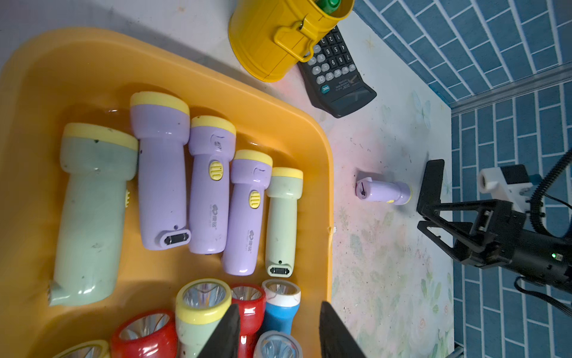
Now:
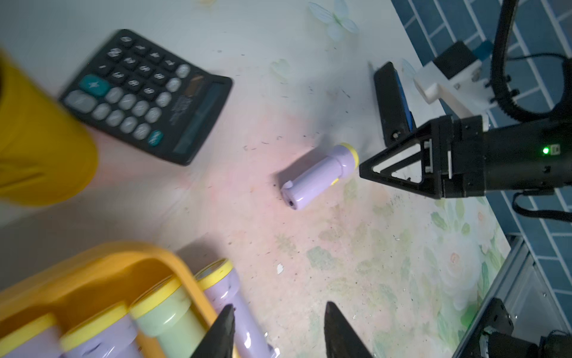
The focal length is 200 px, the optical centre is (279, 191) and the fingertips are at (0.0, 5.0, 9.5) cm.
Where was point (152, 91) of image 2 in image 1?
[334, 64]
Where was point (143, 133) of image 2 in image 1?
[321, 81]
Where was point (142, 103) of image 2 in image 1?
[327, 65]
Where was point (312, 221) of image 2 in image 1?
[362, 217]
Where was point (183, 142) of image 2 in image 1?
[338, 103]
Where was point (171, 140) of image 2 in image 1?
[331, 97]
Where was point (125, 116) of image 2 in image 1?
[317, 64]
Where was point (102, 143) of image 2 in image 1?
[290, 67]
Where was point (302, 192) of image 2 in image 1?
[374, 190]
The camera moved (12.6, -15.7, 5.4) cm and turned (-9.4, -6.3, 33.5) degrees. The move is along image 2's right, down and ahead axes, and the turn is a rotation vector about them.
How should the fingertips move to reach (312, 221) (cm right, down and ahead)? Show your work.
Match in image 1: (362, 217)
Lens distortion: small
With the camera's turn undone = (362, 217) rotated by (9.4, 6.3, -33.5) degrees = (380, 126)
Disparity in y = 126 - 221 = -95 px
Pixels from centre = 126 - 191 = -65 px
Depth = (focal length * move down - pixels from centre * move ahead) / disparity = (200 * (-15.7) - (-65) * 5.4) / (-95) = (-3140 - (-351)) / (-95) = -2789 / (-95) = 29.4 cm
Right of the camera ~ 4.9 cm
Down from the camera ~ 4.2 cm
From the fingertips = (right, down, depth) - fingertips = (4.9, 4.2, 29.4) - (0.0, 5.0, 9.5) = (4.9, -0.8, 19.9) cm
Between the fingers? no
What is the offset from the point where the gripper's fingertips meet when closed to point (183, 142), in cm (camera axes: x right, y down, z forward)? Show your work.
Match in image 1: (338, 103)
Lens distortion: small
With the camera's turn undone = (338, 103) rotated by (9.4, 6.3, -33.5) degrees = (292, 31)
Disparity in y = 31 - 142 = -111 px
Pixels from centre = 31 - 191 = -160 px
Depth = (focal length * move down - pixels from centre * move ahead) / disparity = (200 * (-15.7) - (-160) * 5.4) / (-111) = (-3140 - (-864)) / (-111) = -2276 / (-111) = 20.5 cm
Right of the camera ~ -9.9 cm
Down from the camera ~ -4.7 cm
From the fingertips = (right, down, depth) - fingertips = (-9.9, -4.7, 20.5) - (0.0, 5.0, 9.5) = (-9.9, -9.7, 11.0) cm
Between the fingers? no
